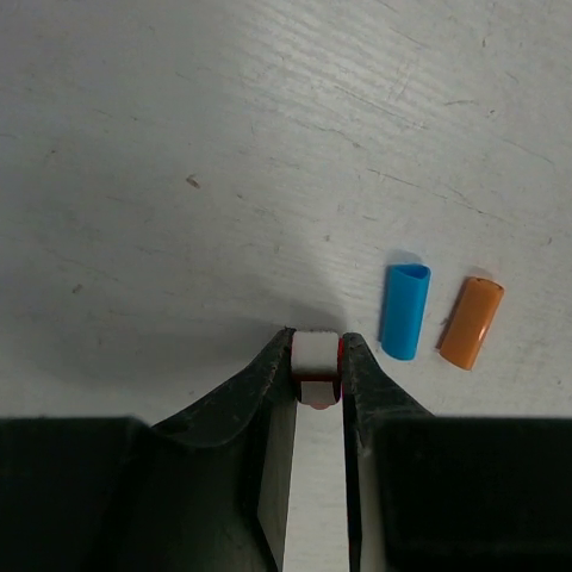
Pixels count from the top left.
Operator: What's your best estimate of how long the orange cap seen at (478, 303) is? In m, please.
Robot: 0.031 metres end to end.
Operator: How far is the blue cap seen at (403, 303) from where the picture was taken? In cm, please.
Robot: It's 14.8 centimetres away.
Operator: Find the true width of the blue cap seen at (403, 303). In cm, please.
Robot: 1.3 centimetres, roughly.
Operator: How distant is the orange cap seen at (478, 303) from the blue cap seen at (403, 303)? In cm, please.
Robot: Just about 2.8 centimetres.
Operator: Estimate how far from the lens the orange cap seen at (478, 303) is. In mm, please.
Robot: Approximately 157 millimetres.
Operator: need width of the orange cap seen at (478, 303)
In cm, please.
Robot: That'd be about 1.3 centimetres.
